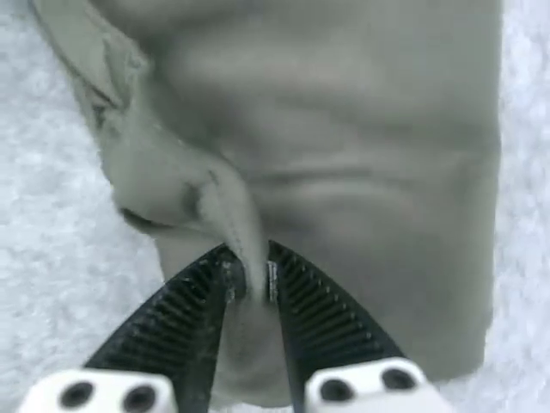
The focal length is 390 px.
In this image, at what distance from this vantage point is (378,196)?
0.15 meters

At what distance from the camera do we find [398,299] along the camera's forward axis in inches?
6.31

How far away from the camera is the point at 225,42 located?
12.7 cm

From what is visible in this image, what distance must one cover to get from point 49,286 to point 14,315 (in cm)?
2.2

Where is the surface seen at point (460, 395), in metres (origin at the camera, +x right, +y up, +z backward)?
(0.110, -0.112, -0.227)

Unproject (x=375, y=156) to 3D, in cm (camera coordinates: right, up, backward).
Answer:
(3.8, 1.7, -14.2)

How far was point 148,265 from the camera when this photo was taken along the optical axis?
0.17 m

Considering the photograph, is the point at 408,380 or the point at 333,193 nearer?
the point at 408,380

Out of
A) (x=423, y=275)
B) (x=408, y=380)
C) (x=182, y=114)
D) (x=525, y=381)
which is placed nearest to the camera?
(x=408, y=380)

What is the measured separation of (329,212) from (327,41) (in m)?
0.06

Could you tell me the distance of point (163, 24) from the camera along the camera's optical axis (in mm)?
124

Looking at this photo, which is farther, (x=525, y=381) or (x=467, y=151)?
(x=525, y=381)

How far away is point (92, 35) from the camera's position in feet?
0.41

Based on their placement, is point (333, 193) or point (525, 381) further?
point (525, 381)

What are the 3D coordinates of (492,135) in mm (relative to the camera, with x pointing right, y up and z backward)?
(82, 24, -144)

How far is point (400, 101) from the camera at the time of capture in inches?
5.36

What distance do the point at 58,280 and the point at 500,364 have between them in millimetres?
235

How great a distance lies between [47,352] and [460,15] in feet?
0.70

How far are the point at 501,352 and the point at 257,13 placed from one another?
0.714ft

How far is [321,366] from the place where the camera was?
0.271 ft

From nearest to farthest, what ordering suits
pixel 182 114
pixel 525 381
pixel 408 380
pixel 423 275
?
pixel 408 380 < pixel 182 114 < pixel 423 275 < pixel 525 381

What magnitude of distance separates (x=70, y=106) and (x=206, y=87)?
4.9cm

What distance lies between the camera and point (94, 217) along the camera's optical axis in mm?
155
